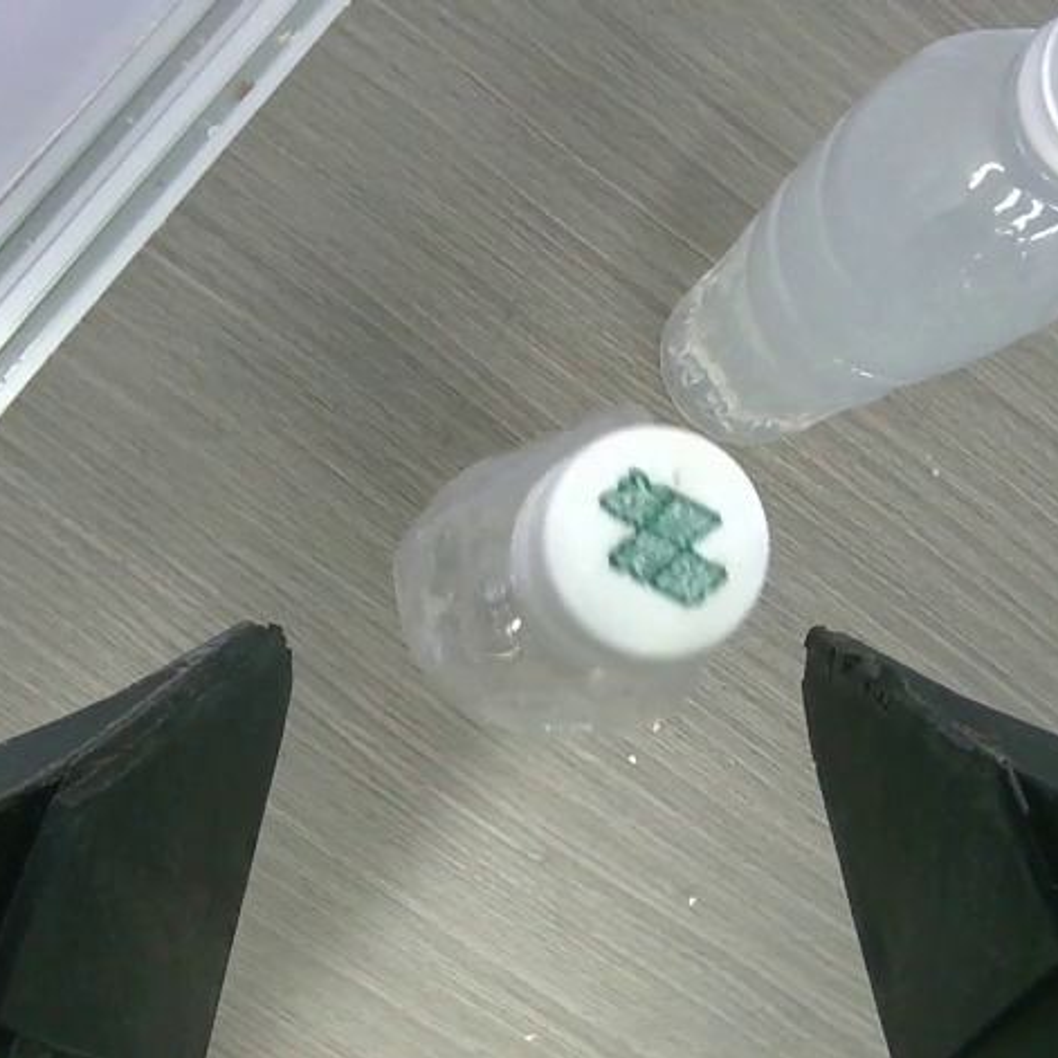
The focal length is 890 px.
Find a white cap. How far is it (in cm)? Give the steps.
Pixel: (641, 540)
Opposite edges: (514, 524), (768, 560)
Apparent size = sqrt((768 - 514)**2 + (560 - 524)**2) = 257 px
Real size ~ 3.2 cm
Depth = focal length * real size / apparent size = 890 * 3.2 / 257 = 11.1 cm
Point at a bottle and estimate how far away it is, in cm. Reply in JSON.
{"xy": [976, 192], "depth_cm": 15.9}
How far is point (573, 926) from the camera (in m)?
0.31
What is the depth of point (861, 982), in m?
0.33
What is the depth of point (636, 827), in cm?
31.6
